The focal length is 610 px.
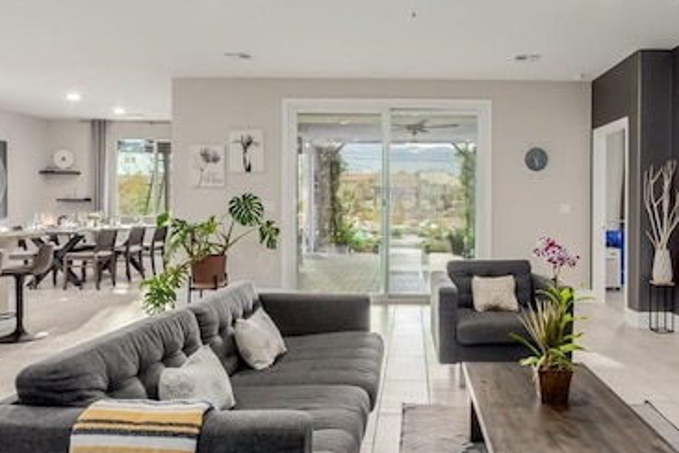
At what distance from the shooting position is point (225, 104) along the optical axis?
7.37 m

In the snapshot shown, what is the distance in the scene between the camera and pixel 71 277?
9.43 m

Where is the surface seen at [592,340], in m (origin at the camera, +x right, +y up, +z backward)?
(2.24, -1.01, -5.15)

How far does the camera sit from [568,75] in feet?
22.0

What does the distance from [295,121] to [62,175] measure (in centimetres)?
607

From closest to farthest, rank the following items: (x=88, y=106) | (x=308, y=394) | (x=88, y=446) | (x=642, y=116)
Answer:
(x=88, y=446) → (x=308, y=394) → (x=642, y=116) → (x=88, y=106)

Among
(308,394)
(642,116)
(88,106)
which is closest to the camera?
(308,394)

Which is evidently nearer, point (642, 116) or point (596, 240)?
point (642, 116)

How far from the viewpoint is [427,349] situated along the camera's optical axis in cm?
500

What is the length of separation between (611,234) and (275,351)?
6.40 metres

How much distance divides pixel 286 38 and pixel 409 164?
2.43 metres

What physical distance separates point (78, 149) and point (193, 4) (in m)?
7.80

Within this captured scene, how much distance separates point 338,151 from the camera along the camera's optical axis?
7.53 meters

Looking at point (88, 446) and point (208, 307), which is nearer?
point (88, 446)

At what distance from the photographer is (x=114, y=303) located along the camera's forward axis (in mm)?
7738

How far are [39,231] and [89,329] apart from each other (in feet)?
8.45

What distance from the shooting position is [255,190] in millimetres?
7332

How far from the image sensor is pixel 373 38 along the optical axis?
5487 mm

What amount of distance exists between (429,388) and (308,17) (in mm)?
3044

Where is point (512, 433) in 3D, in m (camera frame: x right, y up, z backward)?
(0.64, -0.76, -2.18)

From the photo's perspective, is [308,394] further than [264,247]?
No

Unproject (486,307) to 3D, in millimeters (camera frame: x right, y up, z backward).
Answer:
(1070, -578, -4283)

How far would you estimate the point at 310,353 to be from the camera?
3282 millimetres
